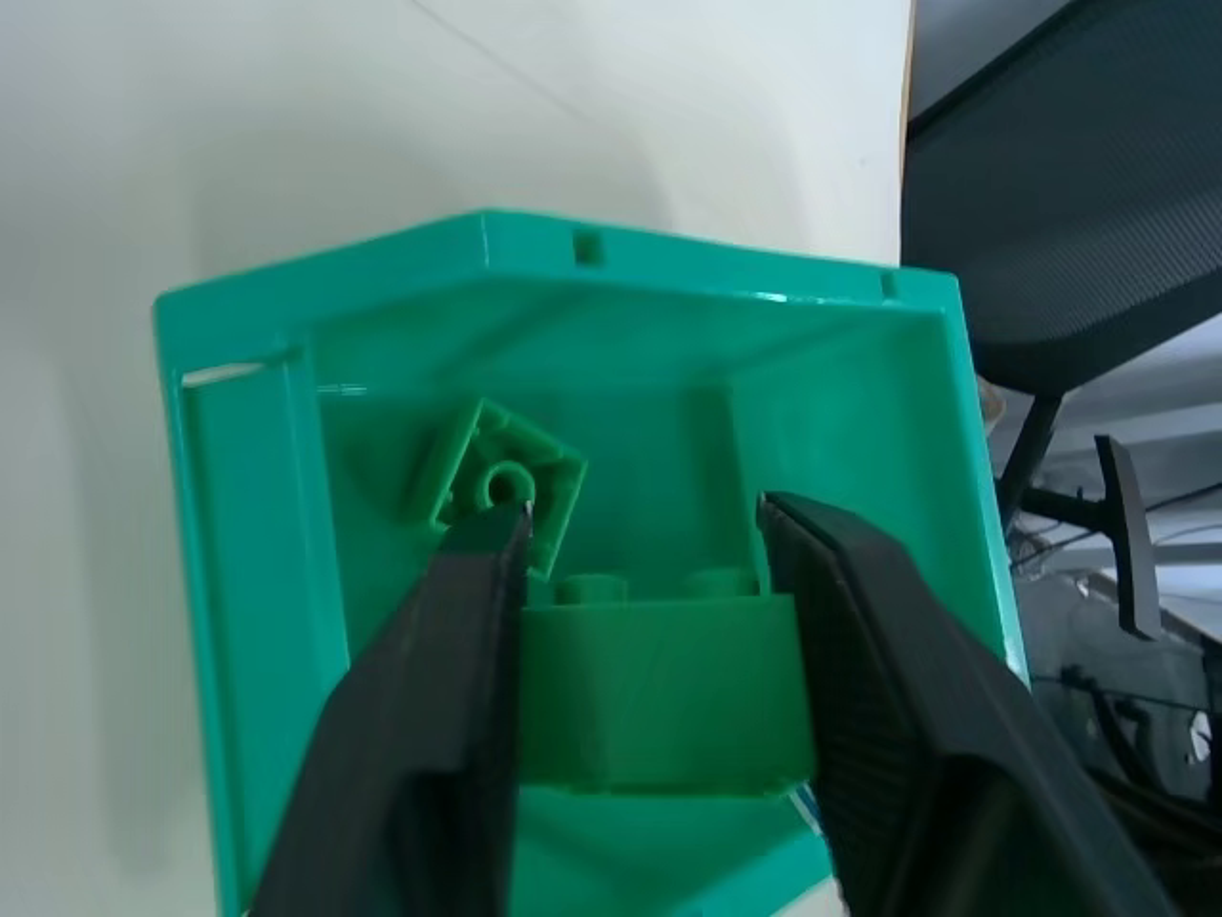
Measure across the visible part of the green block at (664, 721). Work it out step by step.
Actual size ≈ 2.0 cm
Opposite edges: (660, 601), (668, 796)
Apparent size = √((668 - 660)² + (796 - 601)²) = 195 px
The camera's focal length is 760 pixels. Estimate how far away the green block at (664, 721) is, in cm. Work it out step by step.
Distance from the camera = focal length · actual size / apparent size = 760 · 2.0 / 195 = 7.8 cm
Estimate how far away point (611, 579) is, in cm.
9.3
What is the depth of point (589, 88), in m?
0.241
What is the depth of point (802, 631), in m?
0.079
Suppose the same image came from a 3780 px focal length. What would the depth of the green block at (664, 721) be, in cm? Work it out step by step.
Distance from the camera = focal length · actual size / apparent size = 3780 · 2.0 / 195 = 38.8 cm
